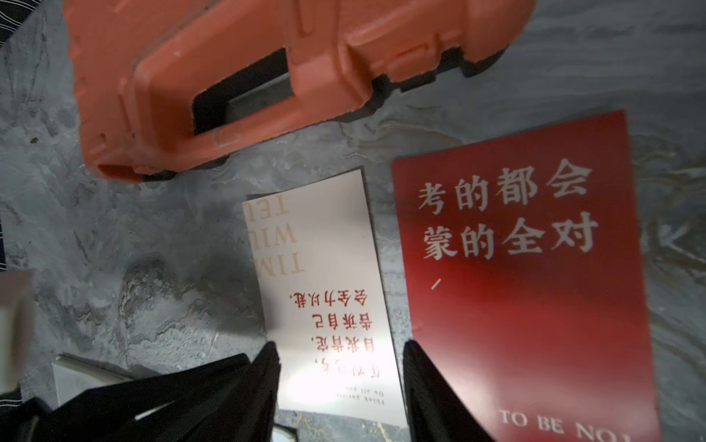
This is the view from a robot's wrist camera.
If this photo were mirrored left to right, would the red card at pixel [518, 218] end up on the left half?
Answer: yes
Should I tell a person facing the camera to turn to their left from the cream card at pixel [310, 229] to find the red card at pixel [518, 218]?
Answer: yes
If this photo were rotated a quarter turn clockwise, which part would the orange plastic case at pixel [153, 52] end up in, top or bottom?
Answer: top
